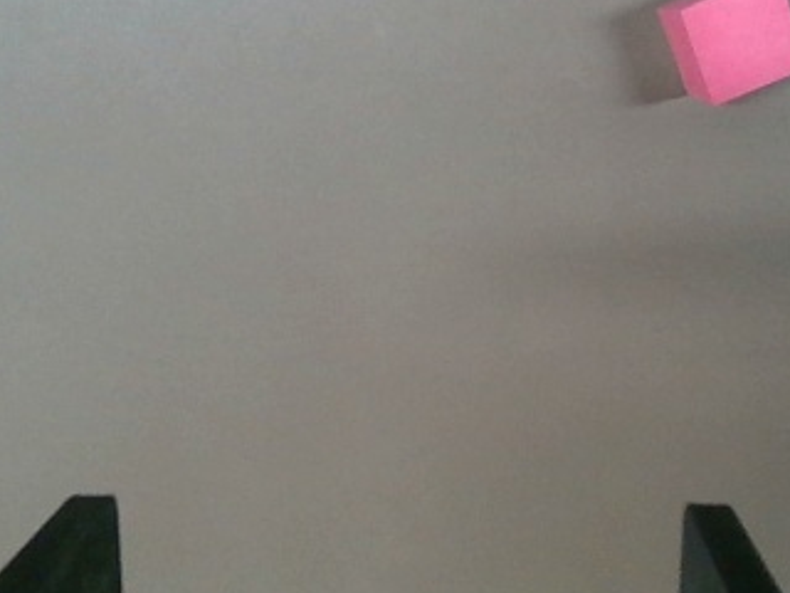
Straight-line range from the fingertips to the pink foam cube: 436 mm.
